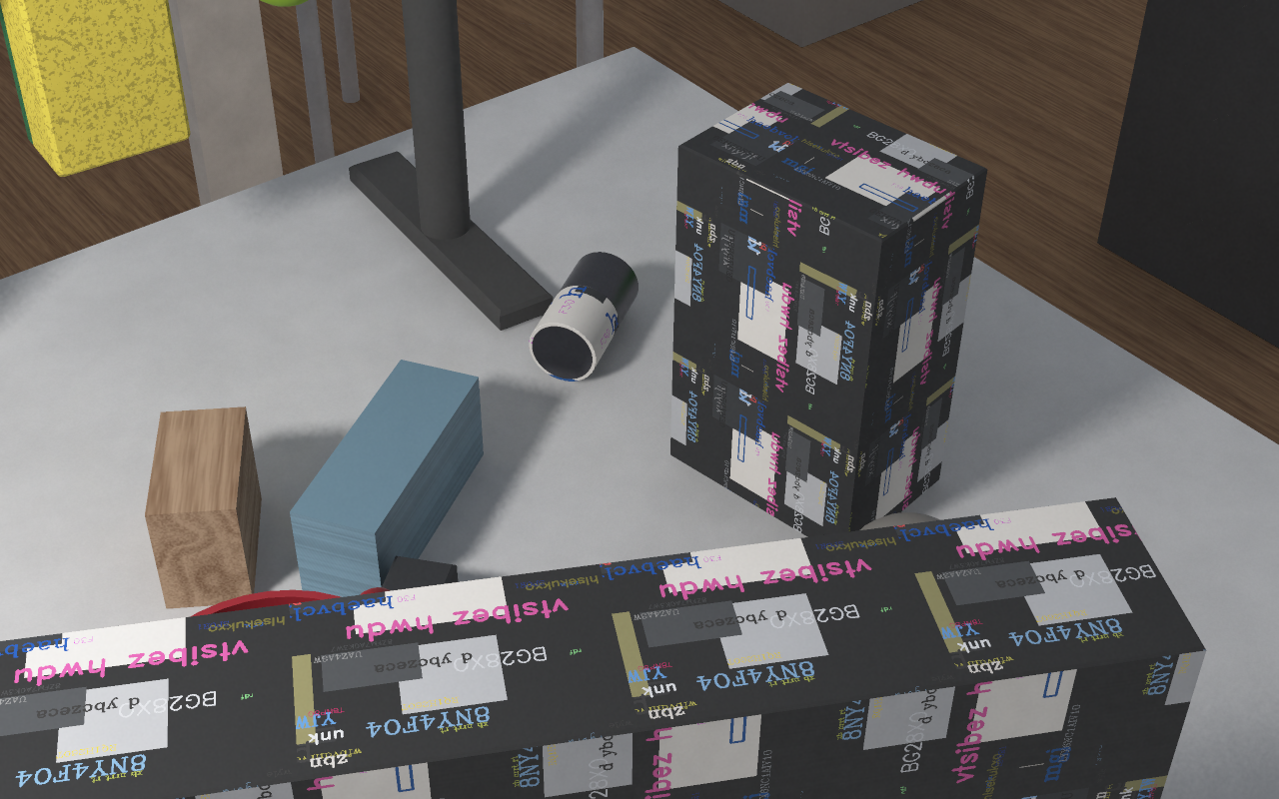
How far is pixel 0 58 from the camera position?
294.9cm

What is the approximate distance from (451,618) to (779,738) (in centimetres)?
8.5

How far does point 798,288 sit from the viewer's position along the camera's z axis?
0.67 metres

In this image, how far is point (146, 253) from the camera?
0.90m

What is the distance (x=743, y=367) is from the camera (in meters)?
0.71

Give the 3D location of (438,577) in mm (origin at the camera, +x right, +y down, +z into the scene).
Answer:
(-78, 69, 684)

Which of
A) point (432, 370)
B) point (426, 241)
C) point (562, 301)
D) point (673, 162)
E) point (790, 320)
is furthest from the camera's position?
point (673, 162)

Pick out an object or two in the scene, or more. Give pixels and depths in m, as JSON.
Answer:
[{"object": "battery", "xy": [584, 317], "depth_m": 0.805}, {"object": "box", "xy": [818, 309], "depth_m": 0.667}]

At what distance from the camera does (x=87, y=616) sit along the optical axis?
70.1 cm

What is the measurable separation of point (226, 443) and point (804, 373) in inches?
9.14

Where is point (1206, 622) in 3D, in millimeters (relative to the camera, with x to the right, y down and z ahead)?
(226, 89, 703)

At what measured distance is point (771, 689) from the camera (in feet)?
1.37

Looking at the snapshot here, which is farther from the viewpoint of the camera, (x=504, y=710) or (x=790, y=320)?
(x=790, y=320)

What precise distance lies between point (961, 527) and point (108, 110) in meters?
0.46

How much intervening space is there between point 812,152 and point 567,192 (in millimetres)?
291

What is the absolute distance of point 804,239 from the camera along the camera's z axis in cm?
65.5

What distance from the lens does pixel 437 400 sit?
0.74 meters

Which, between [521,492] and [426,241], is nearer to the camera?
[521,492]
